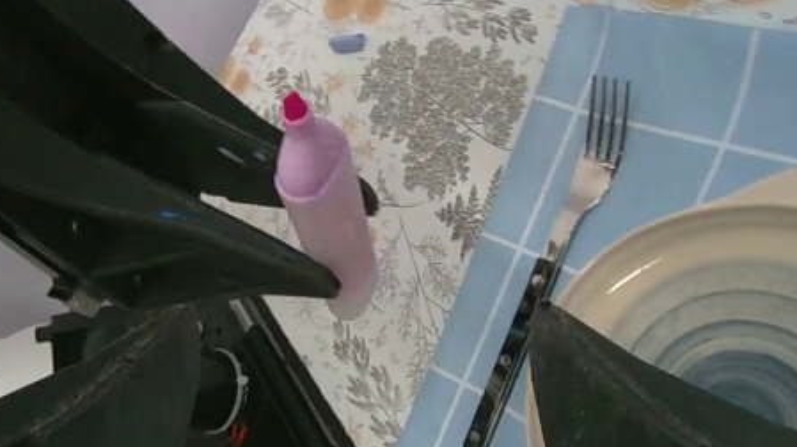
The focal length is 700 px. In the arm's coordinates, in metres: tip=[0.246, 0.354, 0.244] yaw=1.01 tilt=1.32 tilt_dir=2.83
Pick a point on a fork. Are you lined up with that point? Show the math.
Fork: at (558, 243)
Going straight down, the gripper lands at: (724, 404)
Offset right in the picture ≈ -0.069 m
Offset up in the picture ≈ 0.088 m
Picture right, in the arm's axes = (cos(yaw), sin(yaw)) = (cos(1.01), sin(1.01)) = (0.532, 0.847)
Picture up, in the arm's axes = (-sin(yaw), cos(yaw)) = (-0.847, 0.532)
Move = offset right × picture right + offset up × picture up = -0.069 × (0.532, 0.847) + 0.088 × (-0.847, 0.532) = (-0.111, -0.012) m
Target = tip + move = (0.246, 0.354) + (-0.111, -0.012) = (0.135, 0.342) m
Length of the move = √((-0.111)² + (-0.012)²) = 0.112 m
Lined up (within 0.02 m)? 0.112 ≥ 0.02, so no
